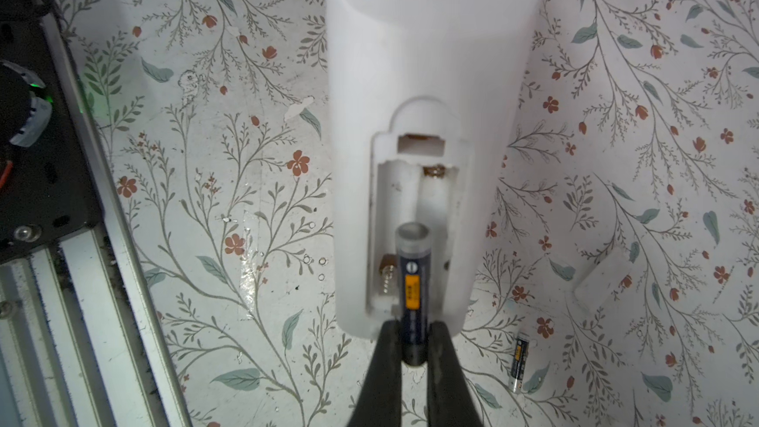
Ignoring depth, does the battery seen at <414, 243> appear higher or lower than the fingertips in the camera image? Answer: higher
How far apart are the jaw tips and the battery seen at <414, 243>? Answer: 3.4 centimeters
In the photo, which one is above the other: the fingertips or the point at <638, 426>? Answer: the fingertips
